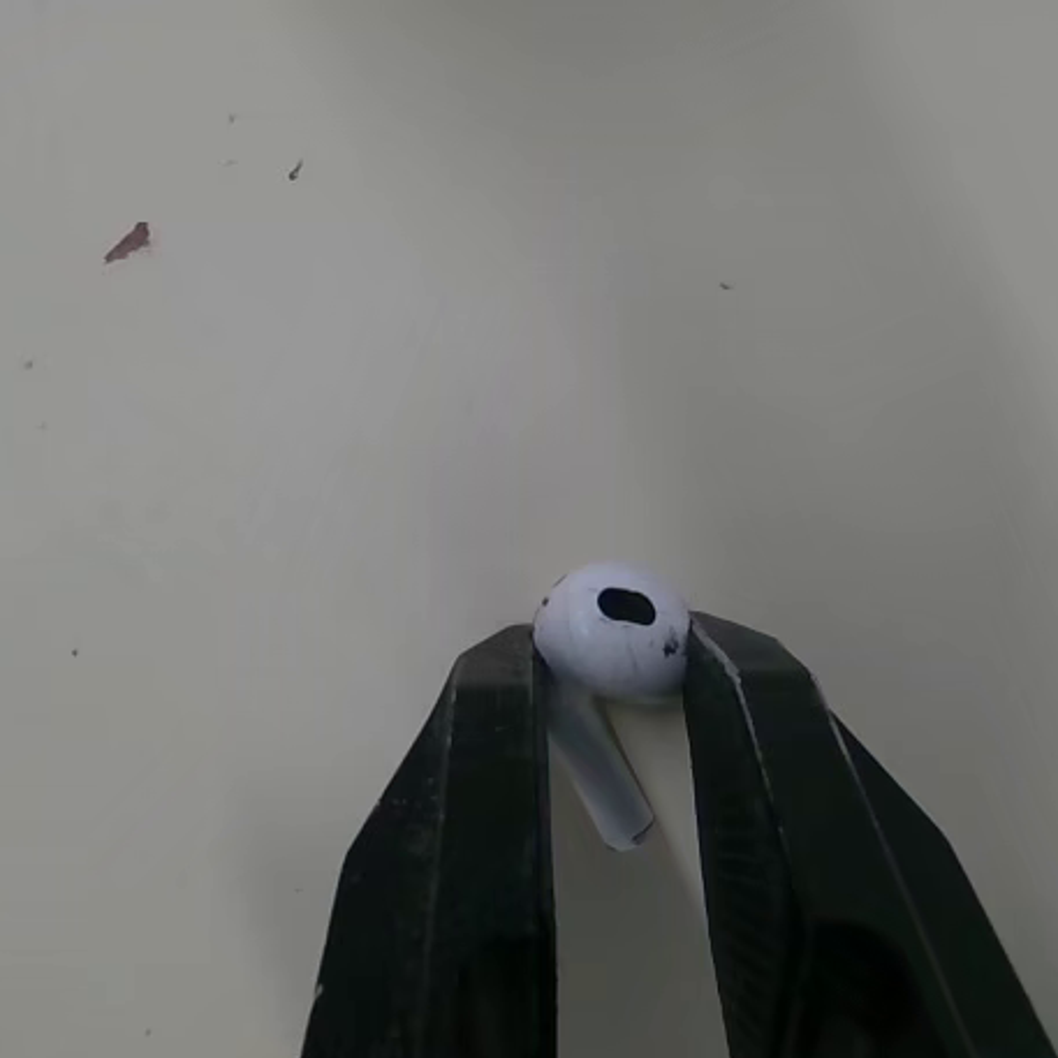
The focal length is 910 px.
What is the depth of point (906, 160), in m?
0.113
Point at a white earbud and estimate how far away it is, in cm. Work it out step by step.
Position in the image: (612, 626)
Opposite edges: (594, 818), (617, 562)
Apparent size = sqrt((617 - 594)**2 + (818 - 562)**2) = 257 px
Real size ~ 2.7 cm
Distance = focal length * real size / apparent size = 910 * 2.7 / 257 = 9.6 cm
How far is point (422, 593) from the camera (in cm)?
10.6
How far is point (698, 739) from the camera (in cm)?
8.5
